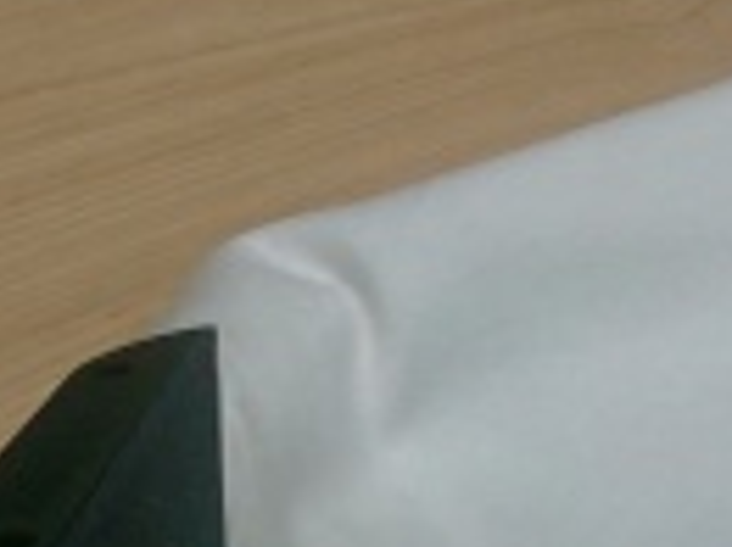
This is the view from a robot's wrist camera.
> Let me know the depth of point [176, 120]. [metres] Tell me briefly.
From the lens, point [176, 120] is about 0.238 metres away.
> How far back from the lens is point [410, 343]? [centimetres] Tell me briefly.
Seen from the camera, point [410, 343] lies at a depth of 17.5 centimetres.
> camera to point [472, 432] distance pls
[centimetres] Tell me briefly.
Point [472, 432] lies at roughly 17.2 centimetres from the camera.
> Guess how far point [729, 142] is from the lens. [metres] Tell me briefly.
Point [729, 142] sits 0.209 metres from the camera.
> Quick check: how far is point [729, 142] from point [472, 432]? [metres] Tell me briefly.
The straight-line distance between point [729, 142] and point [472, 432] is 0.077 metres.
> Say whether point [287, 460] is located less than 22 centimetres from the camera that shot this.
Yes
